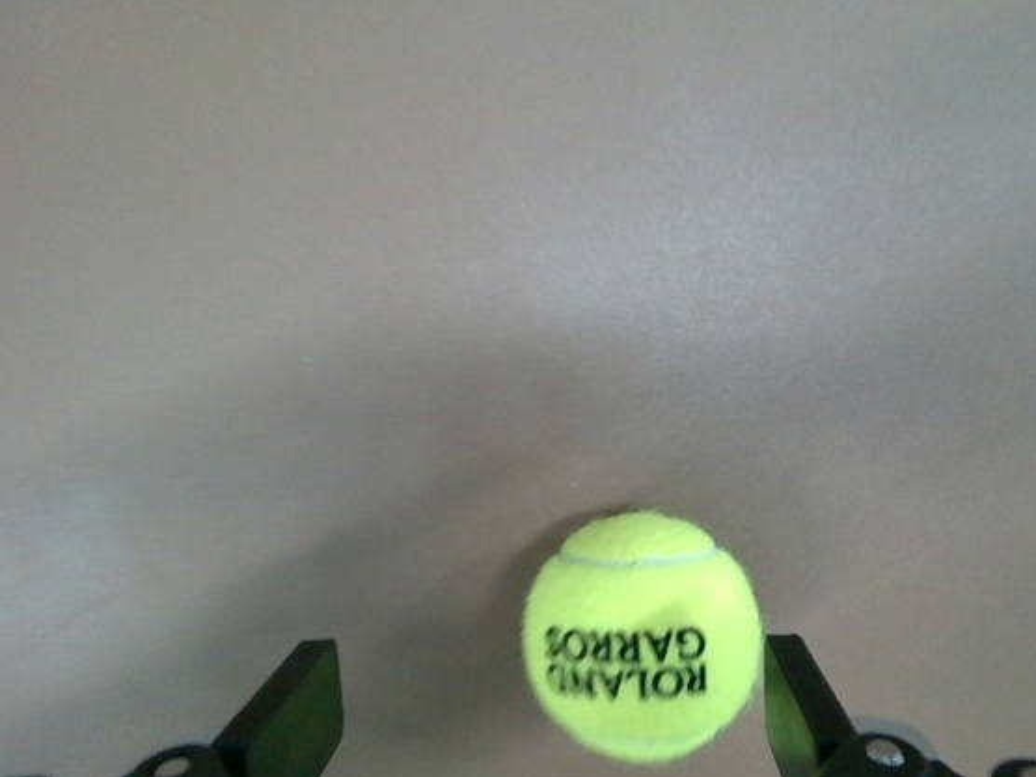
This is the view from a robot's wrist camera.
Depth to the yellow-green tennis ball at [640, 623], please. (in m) Somewhere near 0.194 m.
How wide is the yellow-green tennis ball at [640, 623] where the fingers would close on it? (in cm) Approximately 6.6 cm.
